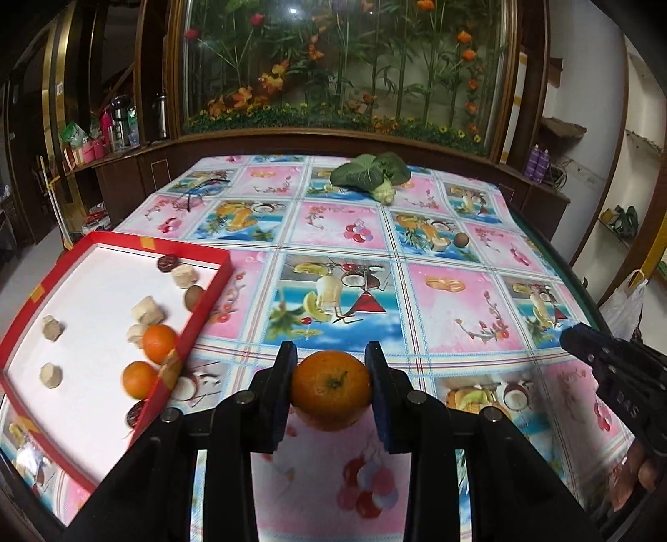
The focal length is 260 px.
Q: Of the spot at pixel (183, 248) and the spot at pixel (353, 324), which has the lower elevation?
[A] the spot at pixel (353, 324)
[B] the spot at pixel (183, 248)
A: A
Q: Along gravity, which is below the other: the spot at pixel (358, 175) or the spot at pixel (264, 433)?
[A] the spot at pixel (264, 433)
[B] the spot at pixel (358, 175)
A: B
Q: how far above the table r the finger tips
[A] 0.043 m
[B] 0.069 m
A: B
